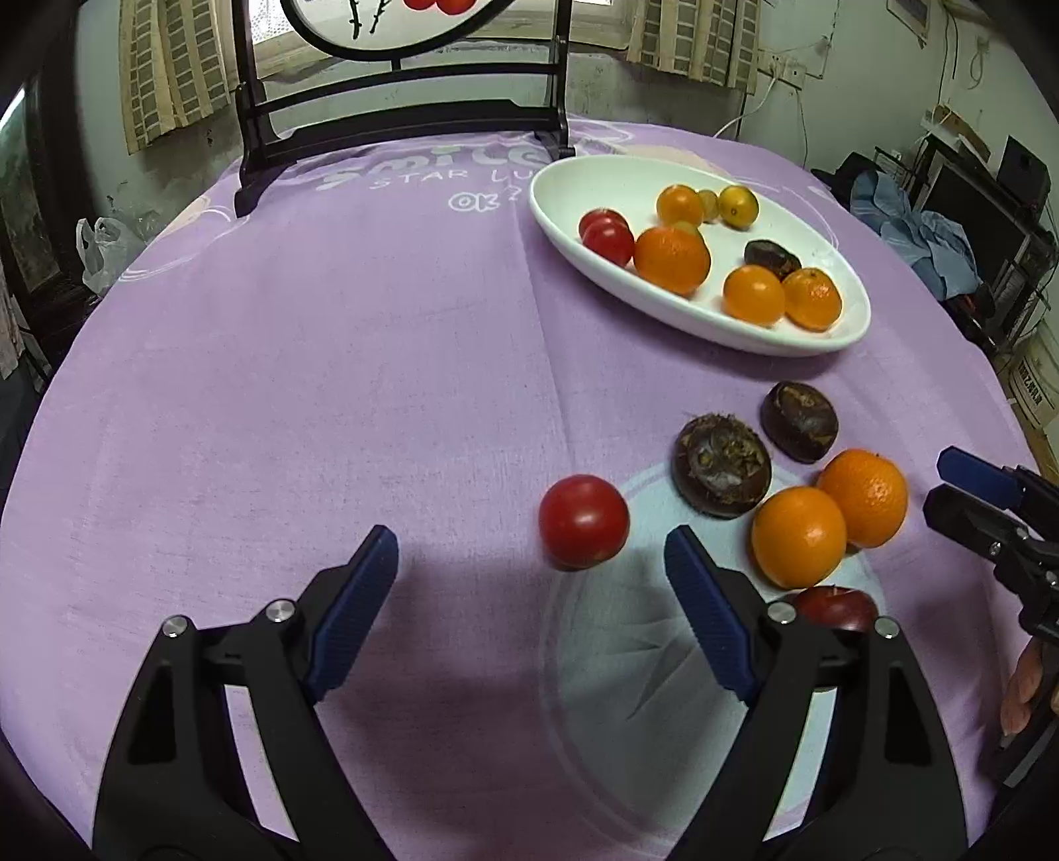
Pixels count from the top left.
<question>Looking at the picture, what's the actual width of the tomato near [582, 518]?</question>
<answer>0.028 meters</answer>
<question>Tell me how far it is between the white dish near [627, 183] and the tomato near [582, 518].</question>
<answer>0.298 meters</answer>
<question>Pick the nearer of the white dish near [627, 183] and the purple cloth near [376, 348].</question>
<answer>The purple cloth</answer>
